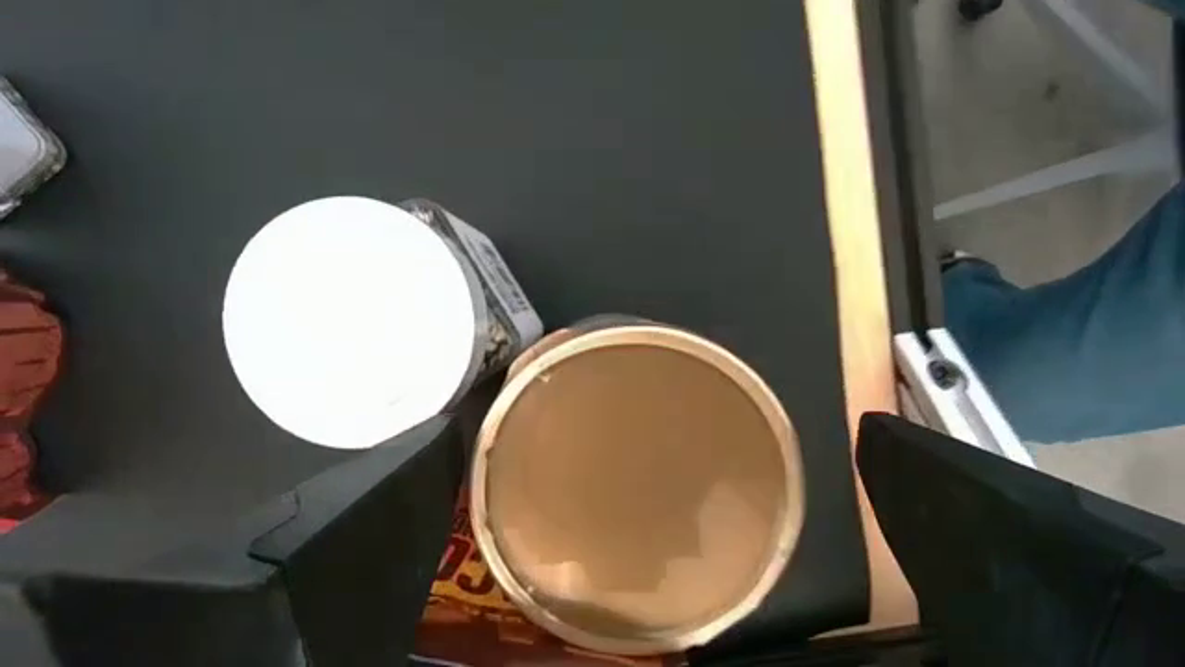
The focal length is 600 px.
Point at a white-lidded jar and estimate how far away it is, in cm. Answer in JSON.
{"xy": [380, 314], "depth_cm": 10.3}
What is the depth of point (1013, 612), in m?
0.071
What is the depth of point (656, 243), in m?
0.209
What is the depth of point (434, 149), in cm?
20.4
